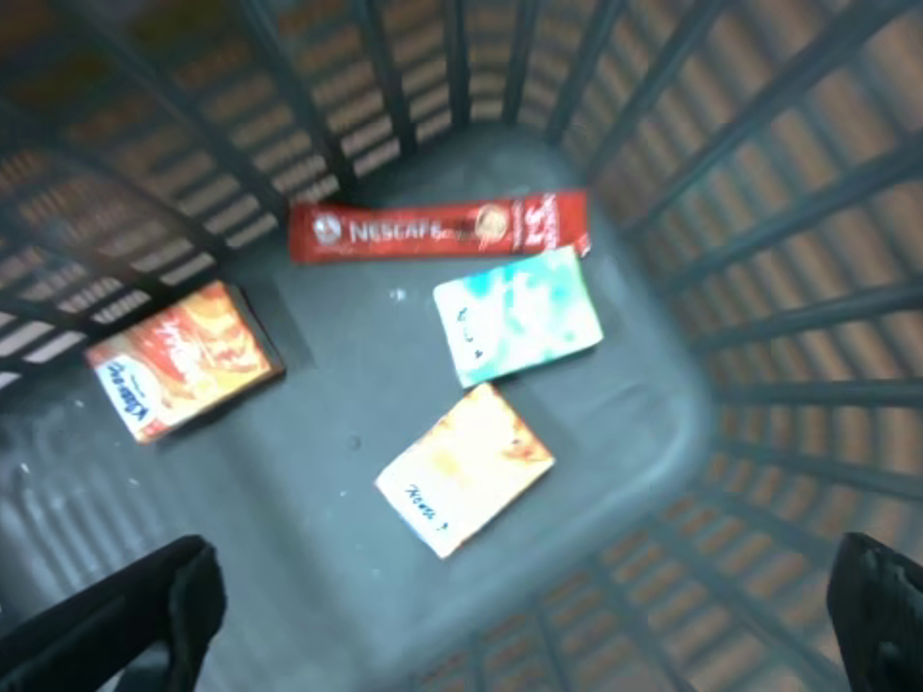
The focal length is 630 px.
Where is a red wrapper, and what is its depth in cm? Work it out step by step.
Location: (531, 223)
Edges: (288, 231), (586, 222)
Span in pixels = sqrt((586 - 288)^2 + (231 - 222)^2) = 298 px
Actual span ≈ 15.3 cm
Depth = focal length * actual span / span in pixels = 630 * 15.3 / 298 = 32.3 cm
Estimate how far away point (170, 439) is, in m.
0.323
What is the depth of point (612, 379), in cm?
34.0
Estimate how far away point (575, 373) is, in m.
0.339
